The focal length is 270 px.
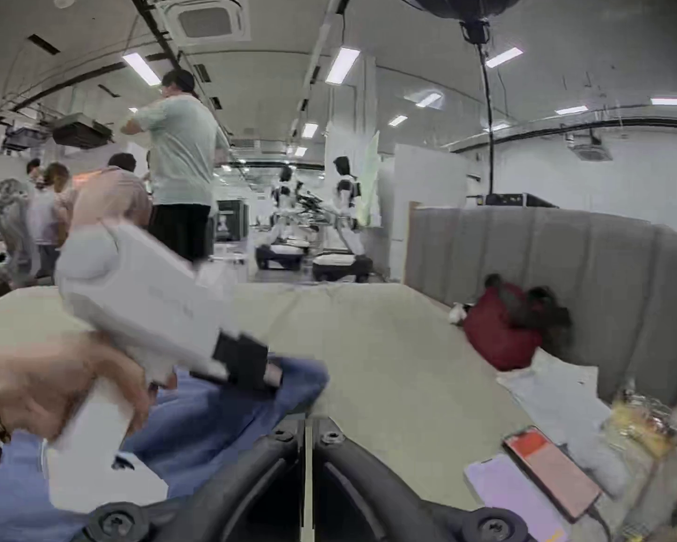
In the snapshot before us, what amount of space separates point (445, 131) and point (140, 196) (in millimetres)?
7888

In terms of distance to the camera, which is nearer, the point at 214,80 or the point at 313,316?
the point at 313,316

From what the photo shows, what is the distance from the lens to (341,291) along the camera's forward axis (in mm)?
993

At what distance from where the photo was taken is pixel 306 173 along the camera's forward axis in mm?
7192

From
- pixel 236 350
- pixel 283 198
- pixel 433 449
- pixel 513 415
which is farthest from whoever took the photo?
pixel 283 198

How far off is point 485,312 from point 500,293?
5.7 centimetres

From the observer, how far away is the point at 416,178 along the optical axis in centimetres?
308.1

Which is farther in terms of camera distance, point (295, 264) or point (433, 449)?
point (295, 264)

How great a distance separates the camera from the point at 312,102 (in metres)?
6.094

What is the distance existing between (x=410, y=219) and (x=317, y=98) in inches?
255.38

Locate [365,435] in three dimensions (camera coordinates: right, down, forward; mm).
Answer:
(38, 204, 291)

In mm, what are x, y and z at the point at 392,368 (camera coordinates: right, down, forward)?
(102, 177, 462)

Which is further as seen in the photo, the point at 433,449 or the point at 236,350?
the point at 433,449

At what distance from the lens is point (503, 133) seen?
5.943 metres

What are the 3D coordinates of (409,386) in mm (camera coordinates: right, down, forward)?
(122, 189, 409)

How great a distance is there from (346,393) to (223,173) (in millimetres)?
8065

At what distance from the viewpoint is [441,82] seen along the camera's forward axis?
5740 millimetres

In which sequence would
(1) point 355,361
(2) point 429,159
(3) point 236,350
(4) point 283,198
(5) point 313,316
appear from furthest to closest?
(4) point 283,198 > (2) point 429,159 > (5) point 313,316 > (1) point 355,361 > (3) point 236,350

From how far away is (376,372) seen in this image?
449mm

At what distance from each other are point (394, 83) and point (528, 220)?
7.208 metres

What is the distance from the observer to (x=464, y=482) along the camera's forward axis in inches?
8.34

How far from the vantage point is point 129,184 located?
1191 millimetres

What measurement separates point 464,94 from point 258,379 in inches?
337.10
